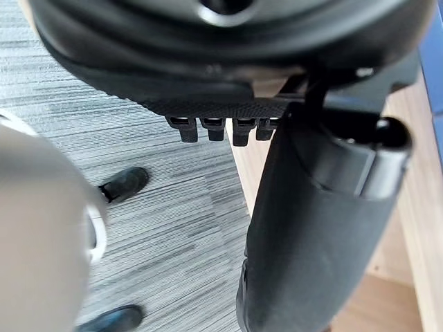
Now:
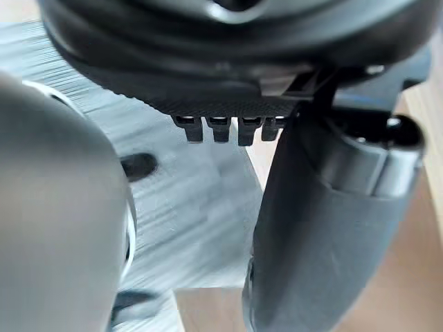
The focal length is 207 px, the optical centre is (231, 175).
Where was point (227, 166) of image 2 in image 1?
[222, 197]
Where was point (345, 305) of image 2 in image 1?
on the gripper
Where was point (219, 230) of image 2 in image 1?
[205, 261]
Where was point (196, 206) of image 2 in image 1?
[185, 233]
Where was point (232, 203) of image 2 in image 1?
[222, 234]
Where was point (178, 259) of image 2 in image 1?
[159, 287]
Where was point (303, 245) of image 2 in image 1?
on the gripper
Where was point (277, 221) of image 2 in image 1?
on the gripper
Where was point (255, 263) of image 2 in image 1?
on the gripper
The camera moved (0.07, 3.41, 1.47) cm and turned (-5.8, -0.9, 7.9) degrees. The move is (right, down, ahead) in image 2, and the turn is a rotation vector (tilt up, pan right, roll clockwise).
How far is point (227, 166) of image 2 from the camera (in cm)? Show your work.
In image 1: (222, 197)
Lens distortion: small
Corrected for the turn = (222, 197) rotated by (5.8, 0.9, -7.9) degrees = (227, 177)
Disparity in y = 177 - 166 = 11 px
Pixels from centre = 177 - 175 = 2 px
Depth = (focal length * move down - pixels from centre * move ahead) / disparity = (207 * 3.41 - 2 * 1.47) / 11 = (705.87 - 2.94) / 11 = 702.93 / 11 = 63.9 cm
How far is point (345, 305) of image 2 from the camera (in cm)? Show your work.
In image 1: it moves with the camera, so can't triangulate
Estimated depth ≈ 6.1 cm
